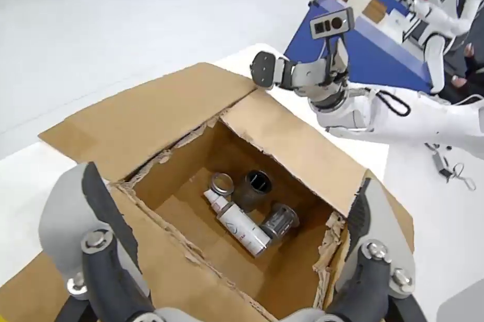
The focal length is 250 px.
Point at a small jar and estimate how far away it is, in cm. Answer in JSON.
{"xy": [282, 220], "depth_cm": 43.3}
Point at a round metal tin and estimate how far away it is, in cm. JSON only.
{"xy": [221, 187], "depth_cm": 45.4}
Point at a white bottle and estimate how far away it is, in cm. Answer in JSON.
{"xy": [240, 225], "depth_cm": 40.6}
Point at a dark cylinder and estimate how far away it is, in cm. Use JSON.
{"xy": [254, 190], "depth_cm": 40.4}
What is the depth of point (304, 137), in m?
0.40
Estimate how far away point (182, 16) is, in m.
2.15
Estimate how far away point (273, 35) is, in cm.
271.2
